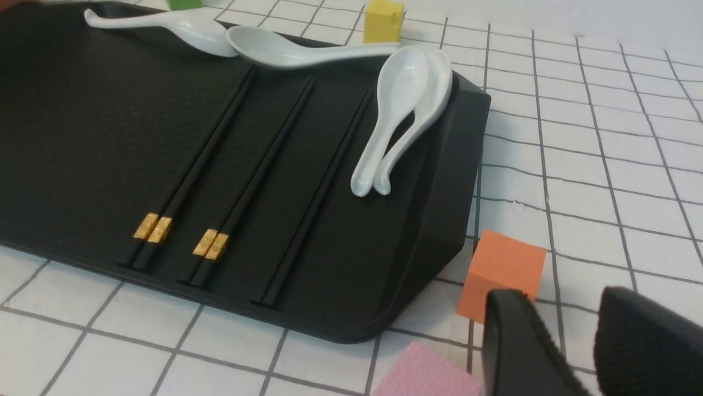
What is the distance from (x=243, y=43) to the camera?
44.2 cm

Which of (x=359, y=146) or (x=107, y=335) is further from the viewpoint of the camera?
(x=359, y=146)

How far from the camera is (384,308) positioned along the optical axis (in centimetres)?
26.5

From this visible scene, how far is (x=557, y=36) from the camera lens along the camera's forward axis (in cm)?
56.1

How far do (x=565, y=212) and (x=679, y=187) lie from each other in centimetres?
10.2

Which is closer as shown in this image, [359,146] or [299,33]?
[359,146]

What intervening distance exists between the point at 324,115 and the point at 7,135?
25.1 centimetres

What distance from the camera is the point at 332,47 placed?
0.468 meters

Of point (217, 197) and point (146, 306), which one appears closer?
point (146, 306)

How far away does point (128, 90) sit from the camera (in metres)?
0.439

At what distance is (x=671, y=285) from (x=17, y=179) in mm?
441

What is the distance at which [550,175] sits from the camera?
1.255 ft

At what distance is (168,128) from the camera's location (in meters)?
0.393

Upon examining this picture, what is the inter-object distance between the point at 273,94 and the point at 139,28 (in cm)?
19.2

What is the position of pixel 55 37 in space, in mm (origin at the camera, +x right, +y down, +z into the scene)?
(-297, -164, 484)

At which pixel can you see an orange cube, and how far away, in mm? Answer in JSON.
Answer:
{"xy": [500, 269], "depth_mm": 260}

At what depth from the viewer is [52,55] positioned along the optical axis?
1.575 ft

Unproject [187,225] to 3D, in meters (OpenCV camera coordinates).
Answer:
(-0.110, 0.011, 0.316)
